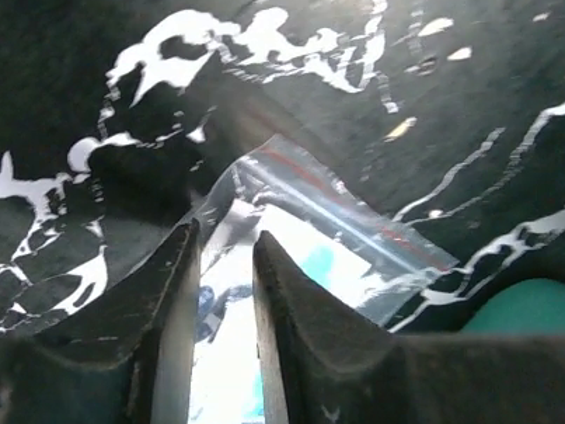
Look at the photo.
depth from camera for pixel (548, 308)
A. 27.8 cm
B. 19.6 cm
B.
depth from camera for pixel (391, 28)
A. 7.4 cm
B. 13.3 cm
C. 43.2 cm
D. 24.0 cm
B.
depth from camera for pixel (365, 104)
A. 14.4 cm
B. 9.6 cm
A.
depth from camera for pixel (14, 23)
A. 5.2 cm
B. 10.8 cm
B.
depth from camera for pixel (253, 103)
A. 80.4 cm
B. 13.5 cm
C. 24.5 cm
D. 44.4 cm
B.
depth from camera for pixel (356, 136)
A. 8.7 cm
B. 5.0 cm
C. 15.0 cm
C.
